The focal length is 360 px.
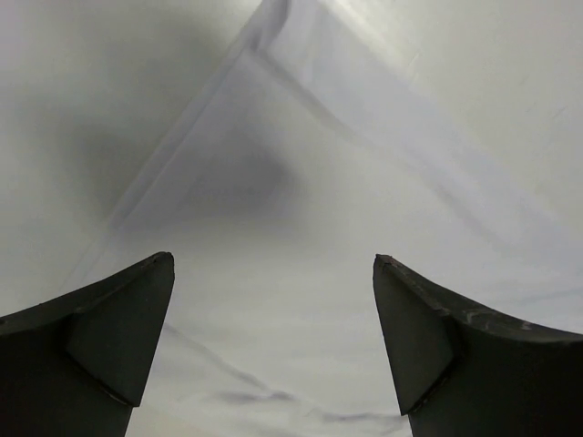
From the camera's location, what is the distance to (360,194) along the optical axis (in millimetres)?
227

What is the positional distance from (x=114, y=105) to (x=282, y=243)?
0.415 feet

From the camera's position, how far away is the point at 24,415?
0.229 feet

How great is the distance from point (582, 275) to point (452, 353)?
311mm

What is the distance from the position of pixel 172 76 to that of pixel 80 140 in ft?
0.197

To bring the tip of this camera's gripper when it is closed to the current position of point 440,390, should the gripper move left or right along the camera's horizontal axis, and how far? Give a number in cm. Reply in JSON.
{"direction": "right", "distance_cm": 4.3}

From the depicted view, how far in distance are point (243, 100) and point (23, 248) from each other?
16.0cm

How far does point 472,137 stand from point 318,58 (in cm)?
10.9

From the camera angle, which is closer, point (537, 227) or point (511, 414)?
point (511, 414)

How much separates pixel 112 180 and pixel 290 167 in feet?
0.331

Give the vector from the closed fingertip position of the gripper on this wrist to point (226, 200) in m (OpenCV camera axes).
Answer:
(-0.030, -0.030, 0.067)

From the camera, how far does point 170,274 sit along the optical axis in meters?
0.151

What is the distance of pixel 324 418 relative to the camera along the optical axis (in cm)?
35.1

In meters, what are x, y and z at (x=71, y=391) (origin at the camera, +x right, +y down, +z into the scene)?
(-0.049, 0.039, 0.081)

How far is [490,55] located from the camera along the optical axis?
0.193m

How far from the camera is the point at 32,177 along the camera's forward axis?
192 mm

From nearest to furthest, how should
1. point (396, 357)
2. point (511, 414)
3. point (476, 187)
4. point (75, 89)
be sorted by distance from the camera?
point (511, 414)
point (396, 357)
point (75, 89)
point (476, 187)

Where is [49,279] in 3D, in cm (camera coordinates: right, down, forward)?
(-15.0, 3.7, 22.6)

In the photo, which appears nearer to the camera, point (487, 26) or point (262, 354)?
point (487, 26)

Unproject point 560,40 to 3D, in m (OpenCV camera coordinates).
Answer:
(0.152, -0.100, 0.195)

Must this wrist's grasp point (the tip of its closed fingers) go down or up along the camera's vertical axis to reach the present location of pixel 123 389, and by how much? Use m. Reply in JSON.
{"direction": "down", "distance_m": 0.033}

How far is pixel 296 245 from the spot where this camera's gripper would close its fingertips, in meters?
0.092

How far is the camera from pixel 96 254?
0.728 ft

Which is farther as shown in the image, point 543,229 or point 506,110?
point 543,229

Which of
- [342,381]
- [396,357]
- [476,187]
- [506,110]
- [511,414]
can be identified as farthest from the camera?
[342,381]

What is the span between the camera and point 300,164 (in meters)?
0.211

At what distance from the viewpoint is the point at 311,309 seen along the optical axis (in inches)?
10.73
